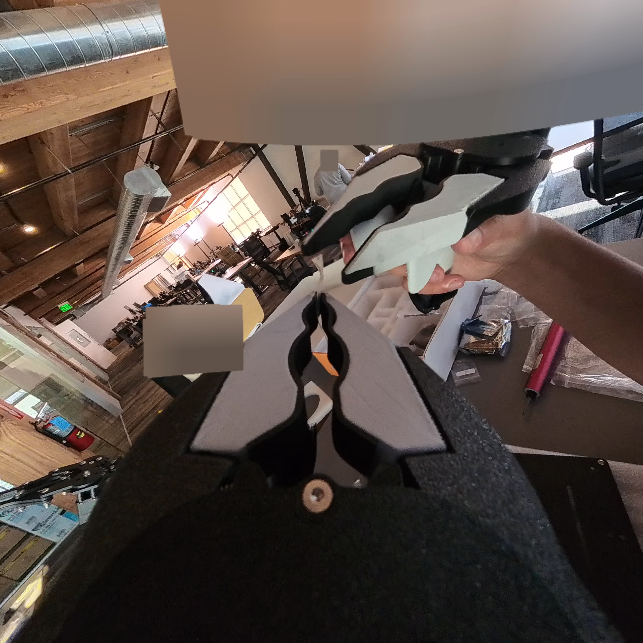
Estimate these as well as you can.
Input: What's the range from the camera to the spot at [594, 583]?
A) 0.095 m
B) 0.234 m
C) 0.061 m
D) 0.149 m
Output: B) 0.234 m
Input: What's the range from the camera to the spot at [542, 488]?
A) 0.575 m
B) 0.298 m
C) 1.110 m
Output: B) 0.298 m
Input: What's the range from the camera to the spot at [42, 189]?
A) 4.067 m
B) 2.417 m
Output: A) 4.067 m
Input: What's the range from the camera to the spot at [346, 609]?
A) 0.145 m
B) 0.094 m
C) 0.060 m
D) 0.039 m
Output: D) 0.039 m
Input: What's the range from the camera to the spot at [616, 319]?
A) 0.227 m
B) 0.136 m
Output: A) 0.227 m
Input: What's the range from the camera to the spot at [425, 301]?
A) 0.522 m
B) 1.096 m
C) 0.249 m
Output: C) 0.249 m
